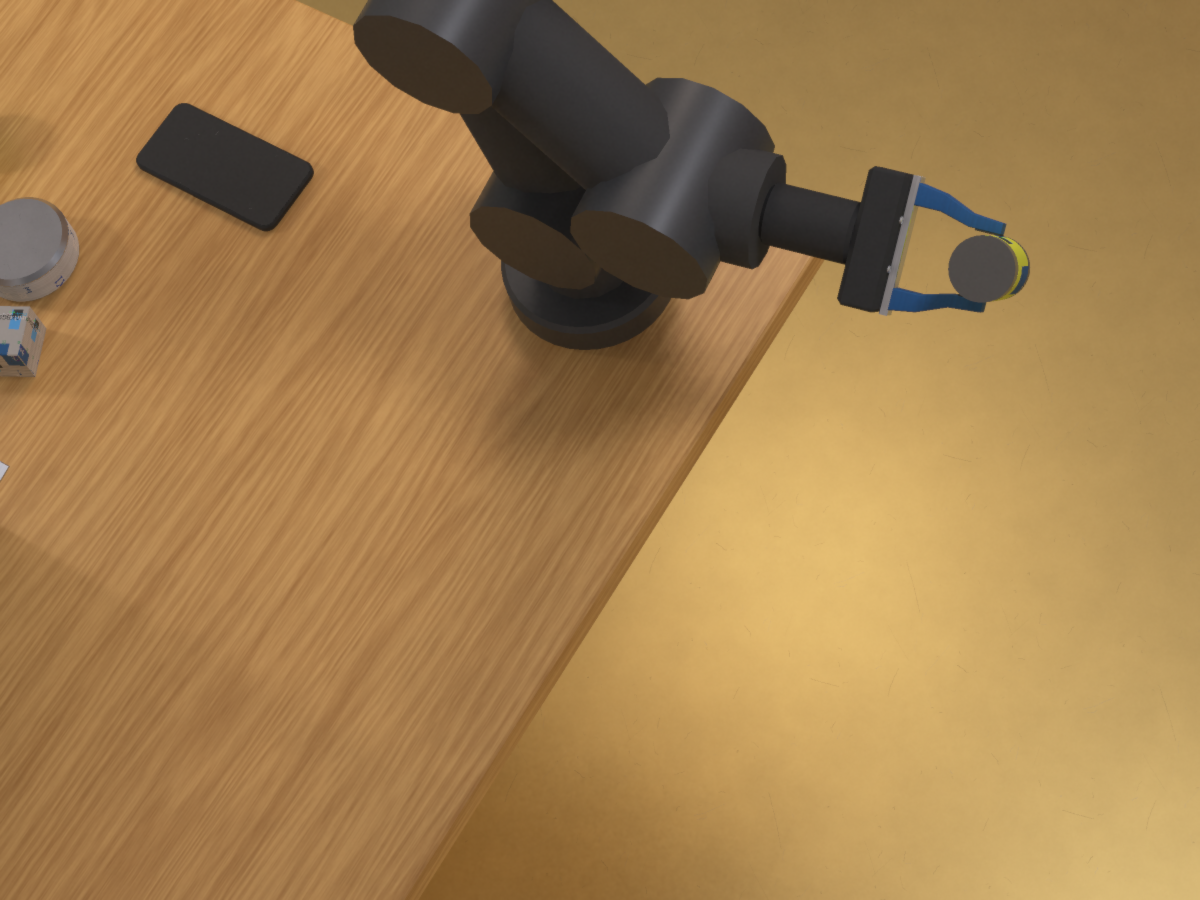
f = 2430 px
**Question:** Grasp planning: width of the phone?
(a) 7 centimetres
(b) 1 centimetre
(c) 4 centimetres
(d) 2 centimetres
**Answer:** a

**Question:** I need the width of the bottle.
(a) 4 centimetres
(b) 2 centimetres
**Answer:** a

**Question:** Which has more distance from the camera: the bottle or the phone?
(a) the bottle
(b) the phone
**Answer:** b

